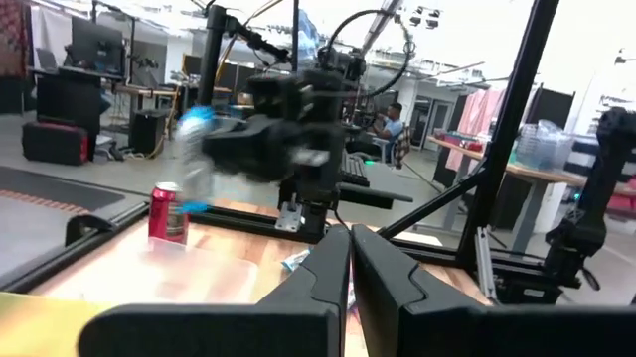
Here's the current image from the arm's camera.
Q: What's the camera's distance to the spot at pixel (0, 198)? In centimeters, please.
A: 243.6 centimeters
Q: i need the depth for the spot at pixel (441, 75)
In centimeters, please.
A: 450.8 centimeters
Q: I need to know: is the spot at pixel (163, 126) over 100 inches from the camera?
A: Yes
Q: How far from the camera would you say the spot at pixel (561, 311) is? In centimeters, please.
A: 3.5 centimeters
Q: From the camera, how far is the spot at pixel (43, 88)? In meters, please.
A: 3.444 meters
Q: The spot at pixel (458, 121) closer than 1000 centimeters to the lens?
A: Yes
